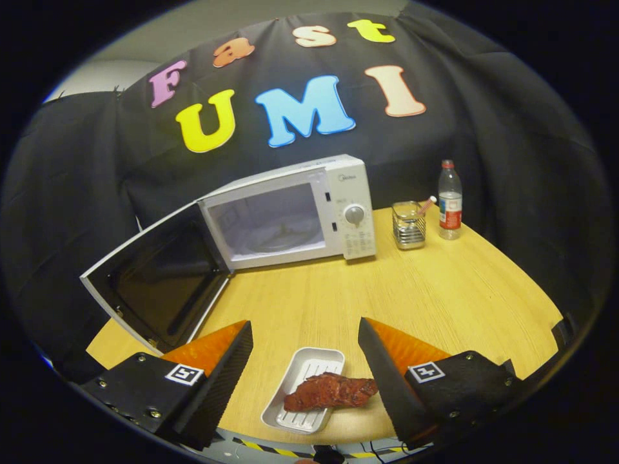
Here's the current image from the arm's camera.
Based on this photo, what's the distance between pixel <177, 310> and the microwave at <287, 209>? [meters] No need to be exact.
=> 0.34 m.
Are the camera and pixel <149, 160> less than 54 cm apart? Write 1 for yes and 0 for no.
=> 0
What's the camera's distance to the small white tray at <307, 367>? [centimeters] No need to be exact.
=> 22 cm.
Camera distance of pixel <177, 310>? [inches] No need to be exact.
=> 12 in.
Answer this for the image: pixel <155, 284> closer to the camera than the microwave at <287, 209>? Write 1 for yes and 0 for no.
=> 1
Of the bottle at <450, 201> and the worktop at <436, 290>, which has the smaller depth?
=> The worktop.
